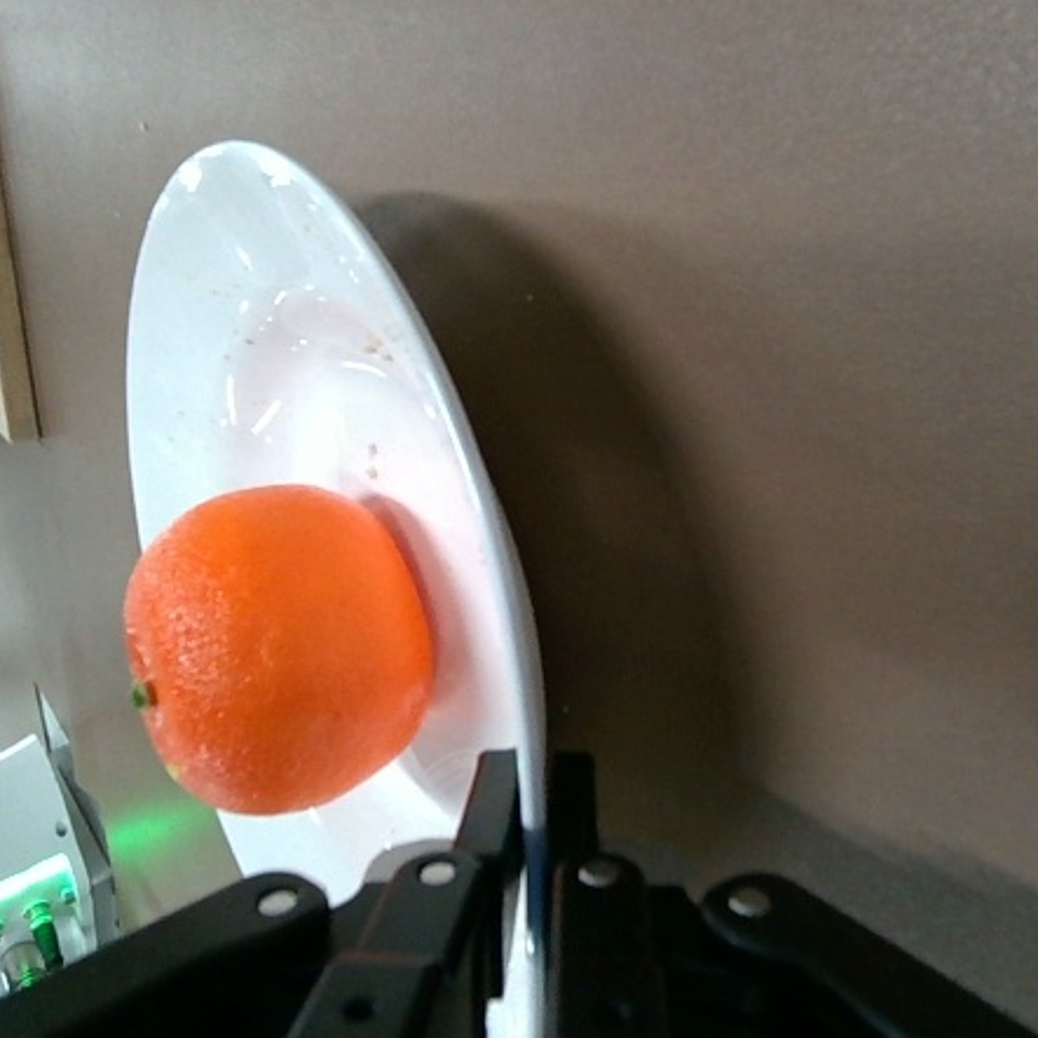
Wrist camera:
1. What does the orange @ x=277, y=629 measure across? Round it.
6 cm
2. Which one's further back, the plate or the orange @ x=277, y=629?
The plate
